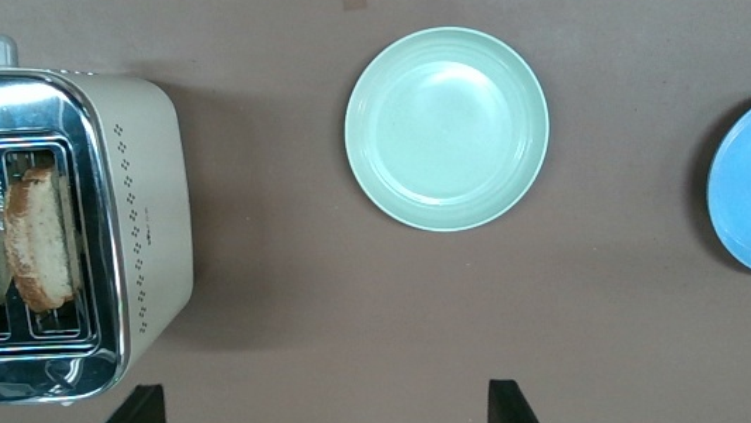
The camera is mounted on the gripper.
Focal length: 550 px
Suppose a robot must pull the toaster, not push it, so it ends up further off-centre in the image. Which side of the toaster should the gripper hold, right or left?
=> left
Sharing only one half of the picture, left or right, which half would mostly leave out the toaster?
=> right
